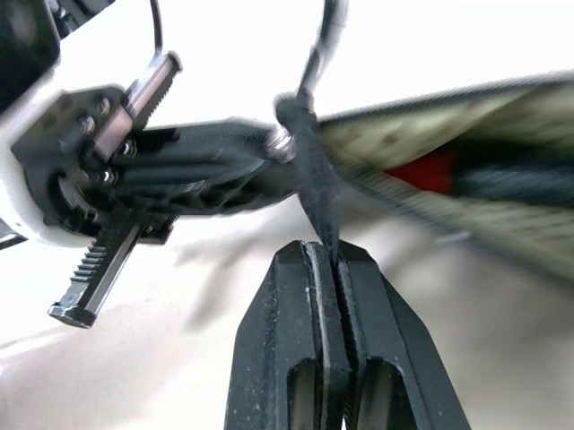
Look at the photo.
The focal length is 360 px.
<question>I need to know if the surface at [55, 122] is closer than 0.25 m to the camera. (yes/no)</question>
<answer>Yes</answer>
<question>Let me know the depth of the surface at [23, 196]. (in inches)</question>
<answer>Maybe 4.7 in.</answer>
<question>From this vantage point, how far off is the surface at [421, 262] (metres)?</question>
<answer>Roughly 0.144 m.</answer>
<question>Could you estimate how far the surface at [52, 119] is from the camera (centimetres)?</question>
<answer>Roughly 11.4 cm from the viewpoint.</answer>
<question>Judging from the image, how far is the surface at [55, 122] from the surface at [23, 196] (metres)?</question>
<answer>That's roughly 0.029 m.</answer>
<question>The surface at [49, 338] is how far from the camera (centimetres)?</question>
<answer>Roughly 20.8 cm from the viewpoint.</answer>
